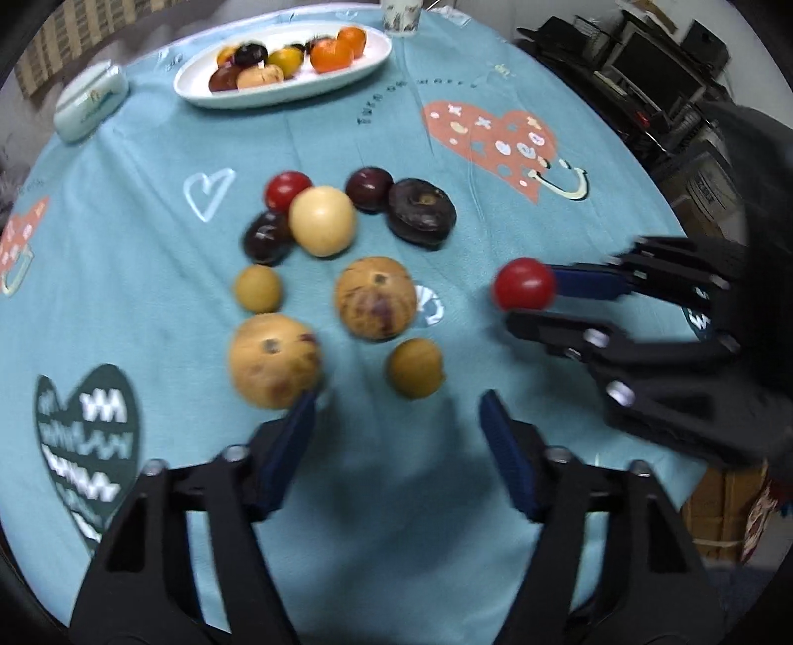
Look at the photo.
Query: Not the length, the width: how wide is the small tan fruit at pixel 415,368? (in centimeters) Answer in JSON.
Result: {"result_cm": 2.7}
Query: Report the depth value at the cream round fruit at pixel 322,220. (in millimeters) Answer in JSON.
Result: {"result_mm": 151}
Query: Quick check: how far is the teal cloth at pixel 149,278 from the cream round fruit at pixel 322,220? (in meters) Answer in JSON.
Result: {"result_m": 0.125}
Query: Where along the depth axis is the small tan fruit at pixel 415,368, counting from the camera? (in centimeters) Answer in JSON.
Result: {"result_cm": 13.9}
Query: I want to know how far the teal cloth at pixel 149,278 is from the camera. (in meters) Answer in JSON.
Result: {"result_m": 0.149}
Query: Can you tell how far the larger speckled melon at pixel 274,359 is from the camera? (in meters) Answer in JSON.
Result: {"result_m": 0.119}
